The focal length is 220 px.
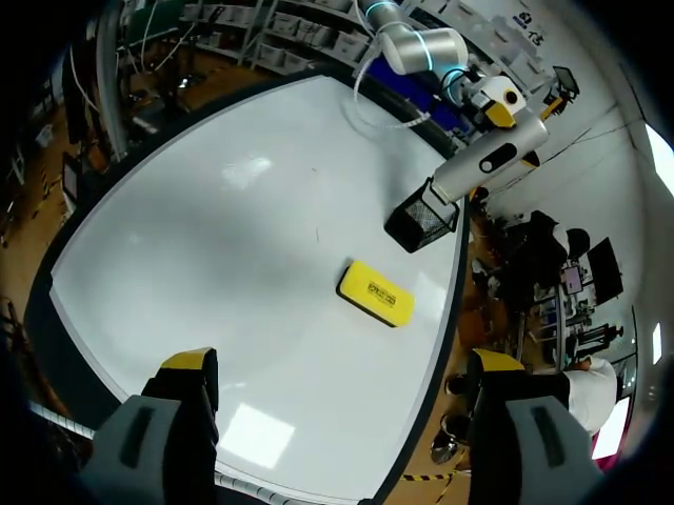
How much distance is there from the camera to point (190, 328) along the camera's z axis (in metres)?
0.20

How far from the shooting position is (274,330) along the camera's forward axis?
0.24 m

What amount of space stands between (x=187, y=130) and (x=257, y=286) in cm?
31.6

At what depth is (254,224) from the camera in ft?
0.91

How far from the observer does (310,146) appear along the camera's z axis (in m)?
0.38

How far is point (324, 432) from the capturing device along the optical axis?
21.1 centimetres

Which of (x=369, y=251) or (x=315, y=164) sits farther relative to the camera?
(x=315, y=164)

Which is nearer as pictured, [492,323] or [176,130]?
[176,130]

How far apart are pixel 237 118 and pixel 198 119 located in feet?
0.26

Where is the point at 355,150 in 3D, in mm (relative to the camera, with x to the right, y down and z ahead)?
(27, -222, 426)

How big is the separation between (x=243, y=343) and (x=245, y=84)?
2.30 meters

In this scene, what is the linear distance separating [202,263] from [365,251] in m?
0.23

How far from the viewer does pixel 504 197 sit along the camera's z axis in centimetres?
210.6

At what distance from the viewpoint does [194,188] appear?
0.830 ft

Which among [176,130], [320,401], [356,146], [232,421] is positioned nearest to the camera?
[232,421]

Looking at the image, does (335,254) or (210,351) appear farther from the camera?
(335,254)

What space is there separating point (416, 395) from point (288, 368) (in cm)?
20.2

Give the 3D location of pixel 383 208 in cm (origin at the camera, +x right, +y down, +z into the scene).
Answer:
(7.5, -8.8, 39.2)

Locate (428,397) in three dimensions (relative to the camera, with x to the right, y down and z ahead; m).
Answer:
(0.139, 0.227, 0.289)

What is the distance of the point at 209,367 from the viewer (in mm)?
69

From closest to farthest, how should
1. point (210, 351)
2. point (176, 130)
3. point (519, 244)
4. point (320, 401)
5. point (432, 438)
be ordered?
point (210, 351) → point (320, 401) → point (176, 130) → point (432, 438) → point (519, 244)

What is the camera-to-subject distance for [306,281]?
0.28m

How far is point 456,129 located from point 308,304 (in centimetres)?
199.9
